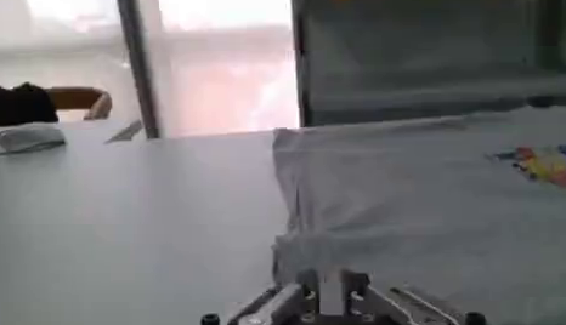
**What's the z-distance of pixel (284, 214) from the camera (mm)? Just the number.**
390

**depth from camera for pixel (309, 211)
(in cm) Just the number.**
38.5

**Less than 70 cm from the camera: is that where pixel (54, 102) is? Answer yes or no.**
No.

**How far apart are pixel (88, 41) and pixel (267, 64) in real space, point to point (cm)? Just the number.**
78.0

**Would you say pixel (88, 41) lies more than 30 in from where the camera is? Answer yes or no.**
Yes.

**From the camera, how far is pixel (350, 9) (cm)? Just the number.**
145.5

